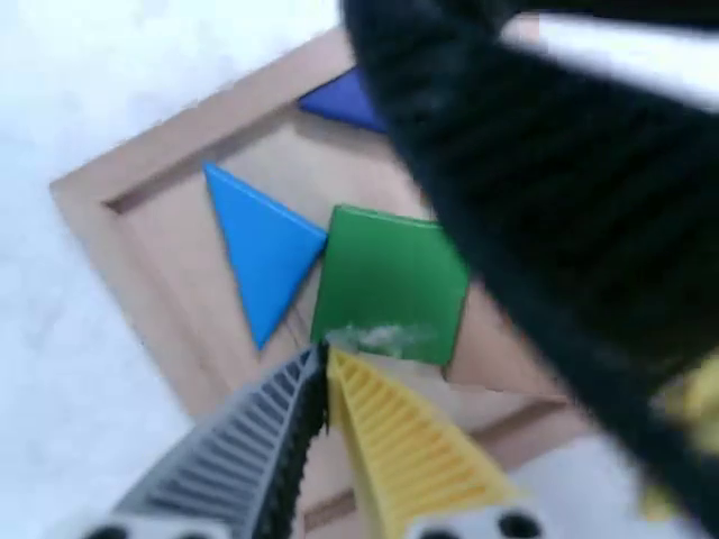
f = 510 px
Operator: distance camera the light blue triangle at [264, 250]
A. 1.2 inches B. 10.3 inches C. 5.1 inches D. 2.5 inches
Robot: C. 5.1 inches
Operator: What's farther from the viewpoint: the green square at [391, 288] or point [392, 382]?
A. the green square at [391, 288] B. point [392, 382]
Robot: A. the green square at [391, 288]
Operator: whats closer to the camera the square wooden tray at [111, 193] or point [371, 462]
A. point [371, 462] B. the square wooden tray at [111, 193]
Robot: A. point [371, 462]
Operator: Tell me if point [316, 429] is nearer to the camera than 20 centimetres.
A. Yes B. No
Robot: A. Yes
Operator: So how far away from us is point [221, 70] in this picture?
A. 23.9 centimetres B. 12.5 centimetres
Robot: B. 12.5 centimetres
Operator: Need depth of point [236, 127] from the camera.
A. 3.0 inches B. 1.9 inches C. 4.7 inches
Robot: C. 4.7 inches
